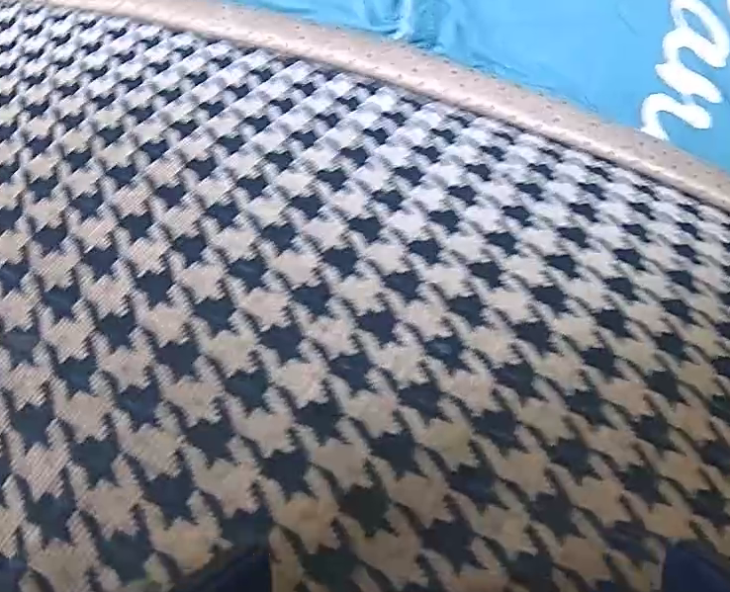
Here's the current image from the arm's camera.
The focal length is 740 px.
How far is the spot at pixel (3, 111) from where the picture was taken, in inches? 12.3 inches
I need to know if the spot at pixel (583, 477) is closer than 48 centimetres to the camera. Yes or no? yes
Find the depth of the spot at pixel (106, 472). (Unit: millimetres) 189 millimetres
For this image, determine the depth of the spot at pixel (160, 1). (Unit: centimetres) 40.7 centimetres
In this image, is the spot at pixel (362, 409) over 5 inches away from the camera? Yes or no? yes
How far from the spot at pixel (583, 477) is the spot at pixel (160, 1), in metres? 0.360 metres
